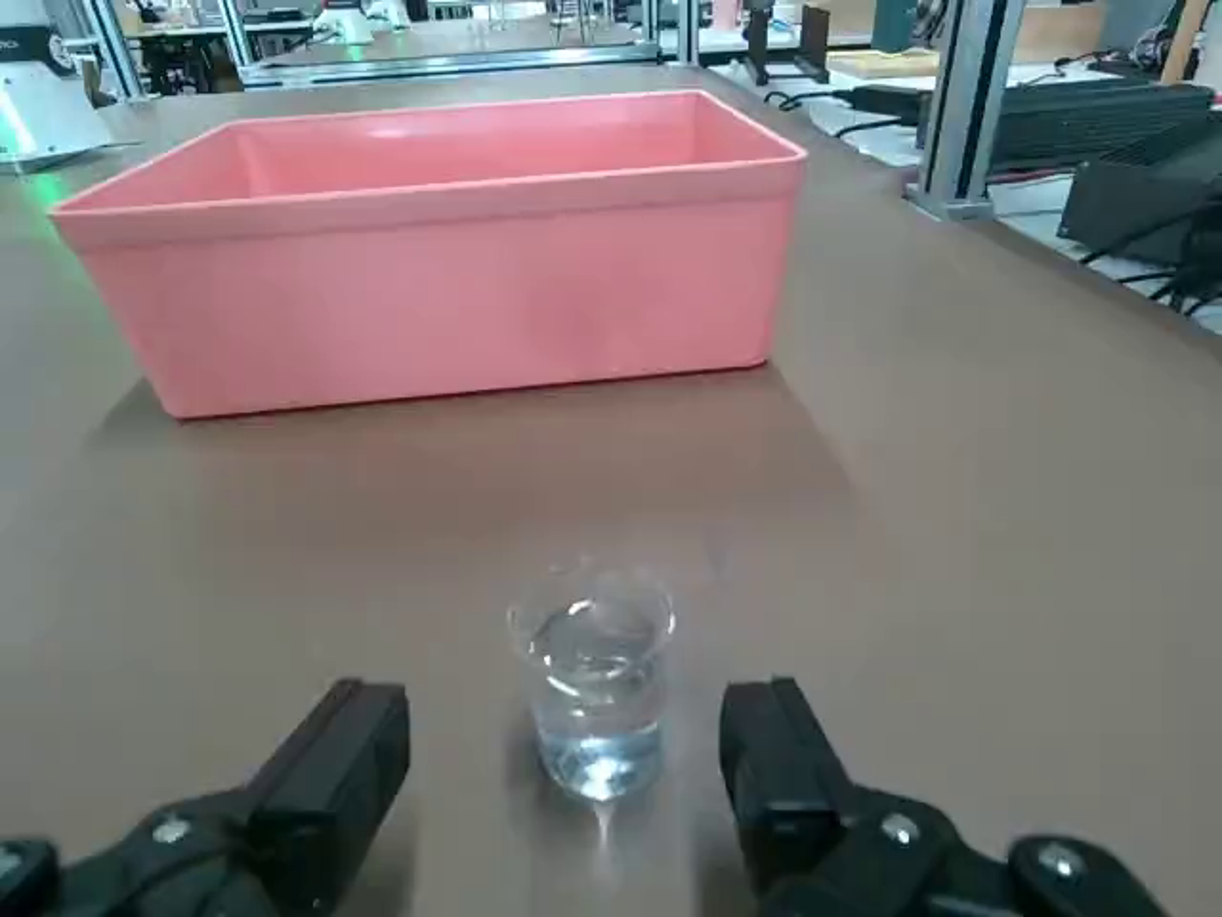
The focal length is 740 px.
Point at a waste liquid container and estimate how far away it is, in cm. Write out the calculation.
Location: (440, 239)
Edge pixels: (94, 281), (792, 216)
Span in the image = √((792 − 94)² + (281 − 216)²) = 701 px
Physical span ≈ 30.1 cm
Depth = focal length × physical span ÷ span in the image = 740 × 30.1 ÷ 701 = 31.8 cm
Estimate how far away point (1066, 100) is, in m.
0.694
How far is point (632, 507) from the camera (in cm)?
28.4
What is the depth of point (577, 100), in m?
0.503
